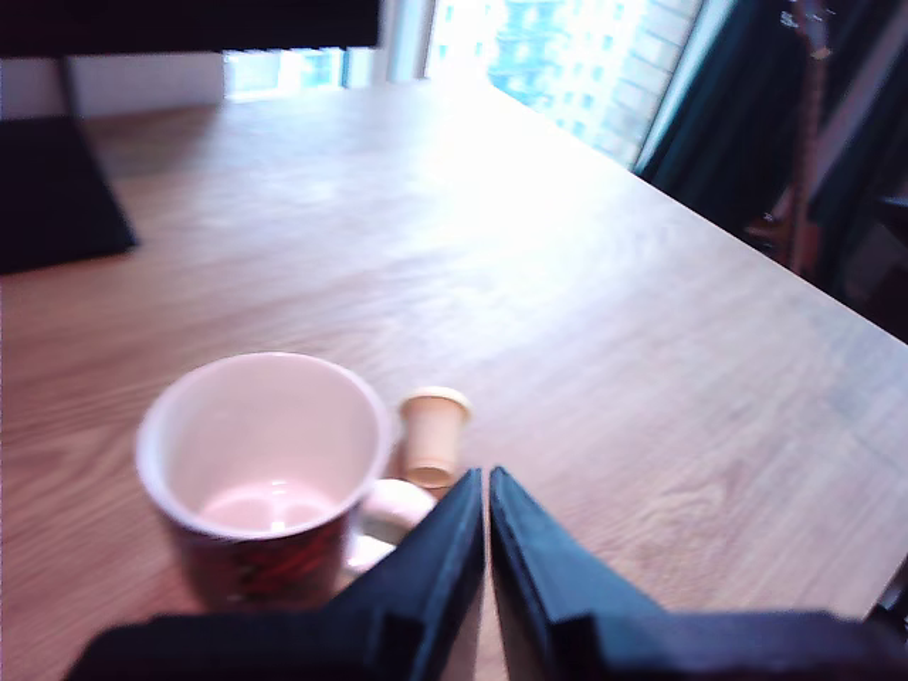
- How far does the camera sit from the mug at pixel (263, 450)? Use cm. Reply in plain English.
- The camera sees the mug at pixel (263, 450) at a depth of 27.6 cm.
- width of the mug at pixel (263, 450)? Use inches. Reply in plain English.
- The mug at pixel (263, 450) is approximately 3.2 in in width.
